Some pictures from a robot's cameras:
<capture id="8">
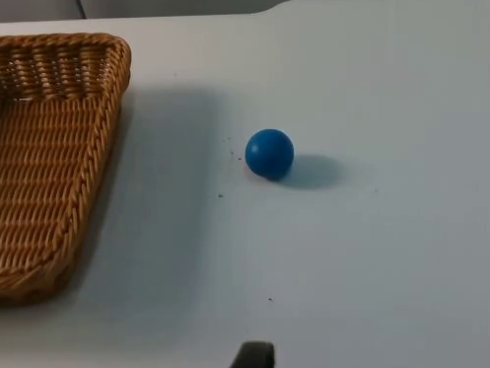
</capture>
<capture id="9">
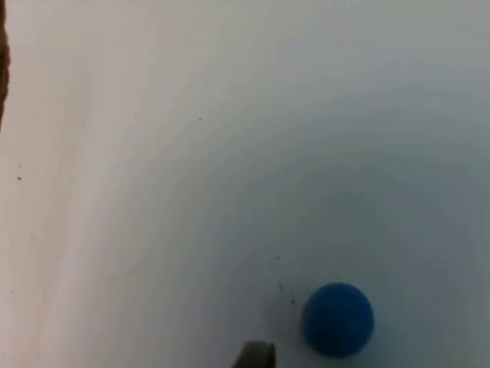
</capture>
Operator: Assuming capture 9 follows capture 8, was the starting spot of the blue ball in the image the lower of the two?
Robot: no
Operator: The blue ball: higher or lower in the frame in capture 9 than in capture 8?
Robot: lower
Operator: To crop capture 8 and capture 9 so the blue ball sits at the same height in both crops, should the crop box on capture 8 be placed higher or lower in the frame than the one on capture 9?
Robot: higher
